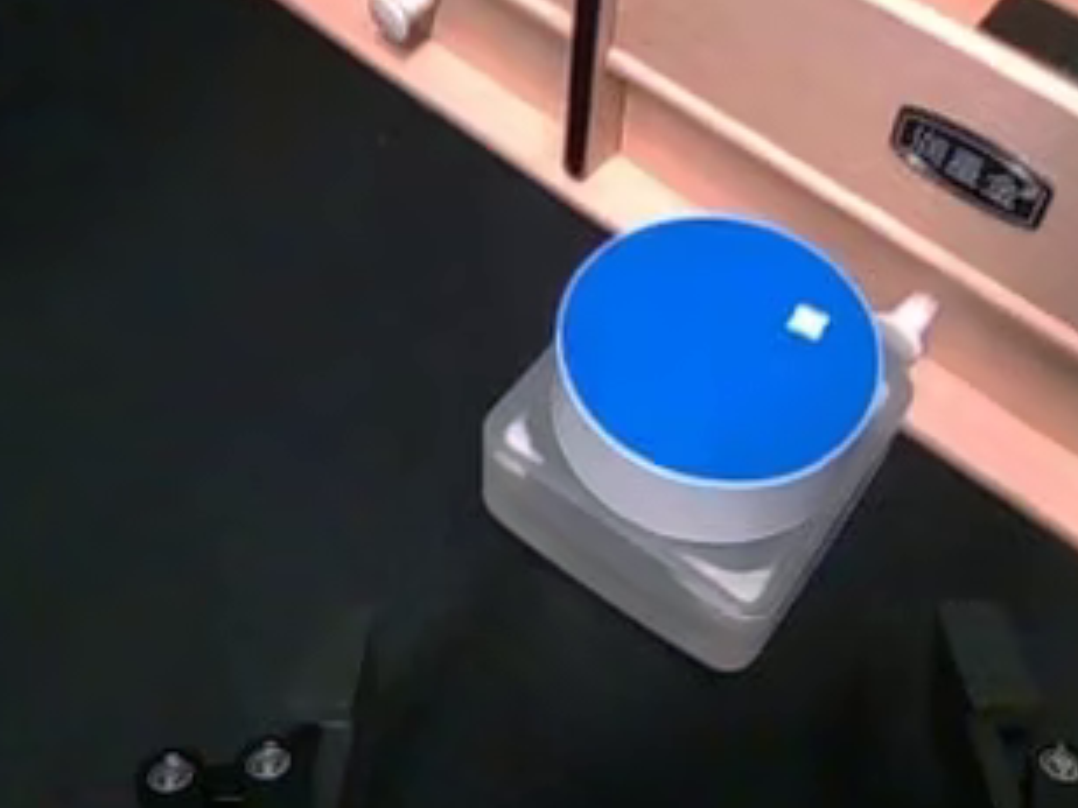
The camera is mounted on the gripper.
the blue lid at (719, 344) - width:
5.3 centimetres.
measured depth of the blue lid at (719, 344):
22.6 centimetres.
